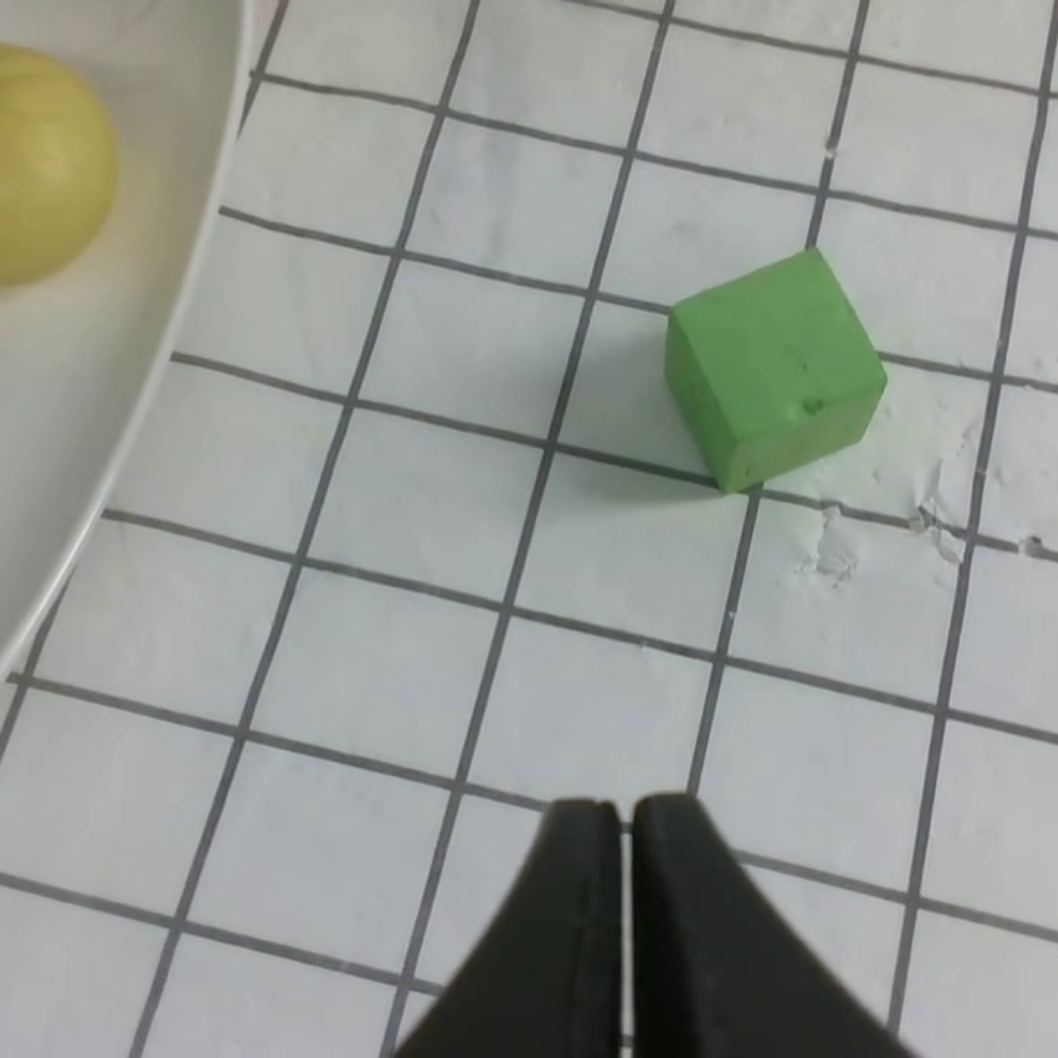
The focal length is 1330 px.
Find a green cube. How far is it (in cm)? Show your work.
Position in the image: (775, 365)
Opposite edges: (735, 279), (811, 460)
Apparent size = sqrt((811 - 735)^2 + (460 - 279)^2) = 196 px
Physical size ≈ 4.4 cm
Depth = focal length * physical size / apparent size = 1330 * 4.4 / 196 = 29.9 cm
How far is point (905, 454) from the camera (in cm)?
31.0
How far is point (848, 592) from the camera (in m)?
0.300
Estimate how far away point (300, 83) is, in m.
0.349
